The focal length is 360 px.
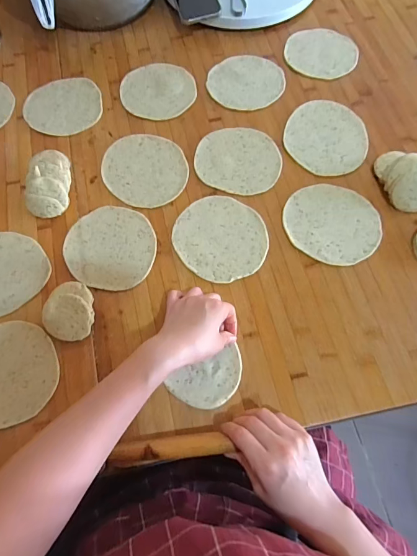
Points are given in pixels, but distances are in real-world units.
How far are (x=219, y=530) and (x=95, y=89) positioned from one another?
2.197 ft

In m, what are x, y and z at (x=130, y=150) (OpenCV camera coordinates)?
(-0.130, -0.211, 0.580)

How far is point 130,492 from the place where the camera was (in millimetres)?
486

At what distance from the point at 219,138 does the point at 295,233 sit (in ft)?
0.67

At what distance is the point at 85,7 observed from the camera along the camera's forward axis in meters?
0.62

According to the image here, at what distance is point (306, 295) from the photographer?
508mm

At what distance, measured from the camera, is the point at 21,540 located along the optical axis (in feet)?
0.90

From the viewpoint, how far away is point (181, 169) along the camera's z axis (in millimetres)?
571

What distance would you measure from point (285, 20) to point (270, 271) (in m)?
0.52

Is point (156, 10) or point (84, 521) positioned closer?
point (84, 521)

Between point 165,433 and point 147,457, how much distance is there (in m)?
0.04

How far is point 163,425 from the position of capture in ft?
1.46

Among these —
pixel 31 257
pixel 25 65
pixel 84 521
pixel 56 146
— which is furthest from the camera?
pixel 25 65

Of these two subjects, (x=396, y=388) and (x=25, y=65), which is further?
(x=25, y=65)

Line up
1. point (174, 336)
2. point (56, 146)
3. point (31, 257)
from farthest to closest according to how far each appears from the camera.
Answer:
point (56, 146) > point (31, 257) > point (174, 336)

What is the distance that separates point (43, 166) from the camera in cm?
52.6

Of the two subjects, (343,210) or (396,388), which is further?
(343,210)

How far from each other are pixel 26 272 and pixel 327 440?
1.677ft

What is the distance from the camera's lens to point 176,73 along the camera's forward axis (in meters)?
0.64

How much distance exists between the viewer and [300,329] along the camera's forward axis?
492mm

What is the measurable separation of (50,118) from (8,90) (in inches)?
4.33

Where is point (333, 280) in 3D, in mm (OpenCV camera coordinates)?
(172, 3, 518)

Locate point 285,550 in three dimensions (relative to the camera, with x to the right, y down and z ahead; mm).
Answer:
(60, 217, 301)
